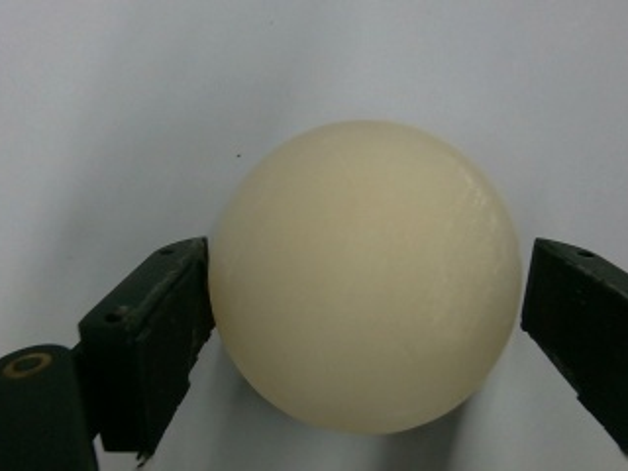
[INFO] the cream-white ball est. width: 5.8 cm.
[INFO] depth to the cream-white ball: 7.6 cm.
